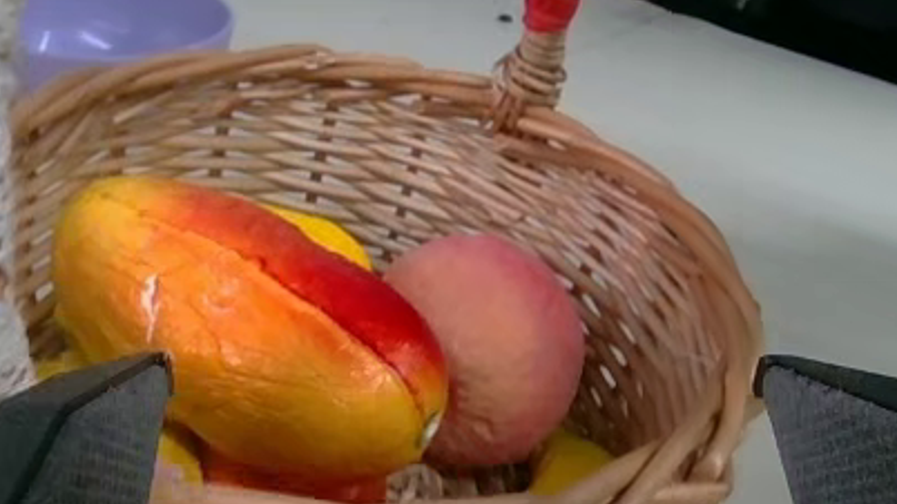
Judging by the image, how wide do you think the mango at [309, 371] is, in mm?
47 mm.
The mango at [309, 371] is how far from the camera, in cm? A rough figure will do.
18 cm.
